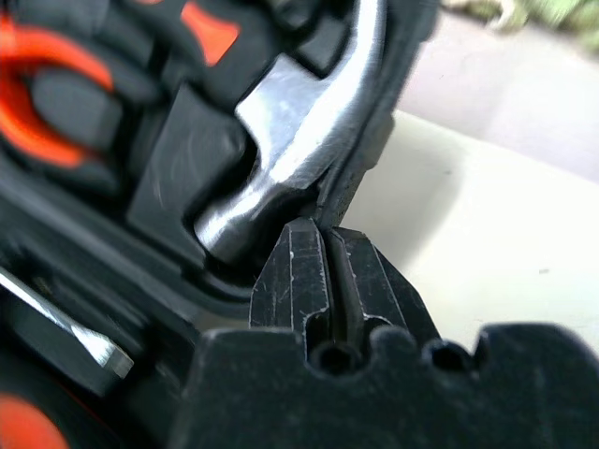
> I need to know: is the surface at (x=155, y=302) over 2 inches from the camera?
yep
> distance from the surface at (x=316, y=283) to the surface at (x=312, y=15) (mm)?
About 89 millimeters, straight-line.
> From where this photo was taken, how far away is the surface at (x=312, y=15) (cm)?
Depth: 11.7 centimeters.
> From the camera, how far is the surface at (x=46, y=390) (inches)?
I'd say 4.8 inches.
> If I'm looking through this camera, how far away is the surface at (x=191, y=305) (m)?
Roughly 0.128 meters.
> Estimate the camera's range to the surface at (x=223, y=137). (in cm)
It's 12.2 centimeters away.
